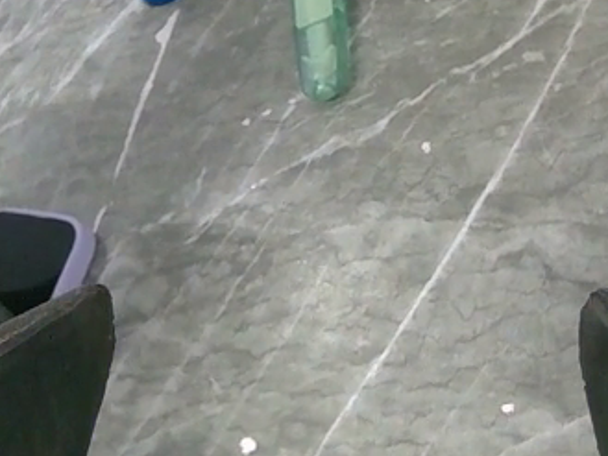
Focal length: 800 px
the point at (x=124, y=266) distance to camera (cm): 36.8
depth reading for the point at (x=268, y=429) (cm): 29.6
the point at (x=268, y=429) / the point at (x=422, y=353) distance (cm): 6.4
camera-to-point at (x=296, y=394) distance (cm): 29.7
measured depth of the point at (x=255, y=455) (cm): 29.5
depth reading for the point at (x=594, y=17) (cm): 29.9
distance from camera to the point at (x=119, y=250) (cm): 37.4
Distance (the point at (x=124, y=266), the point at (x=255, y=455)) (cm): 11.6
